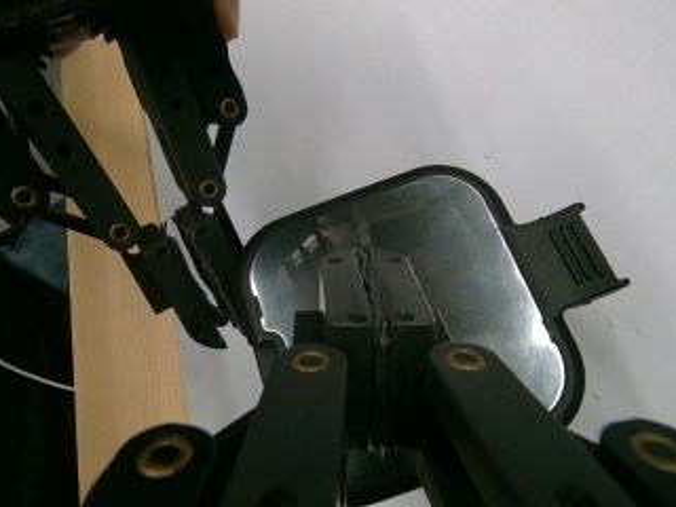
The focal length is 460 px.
The extra depth of the surface at (558, 163) over the surface at (453, 298) is 121 mm.
The estimated depth of the surface at (256, 239) from the camera is 107 mm.
Taking depth into account, the surface at (267, 123) and the surface at (248, 167) are 27 mm apart.
For the surface at (248, 167) versus the surface at (347, 224), closer to the camera is the surface at (347, 224).
The image puts the surface at (267, 123) at a depth of 239 mm.
From the surface at (267, 170) to the surface at (347, 224) it is 136 mm.
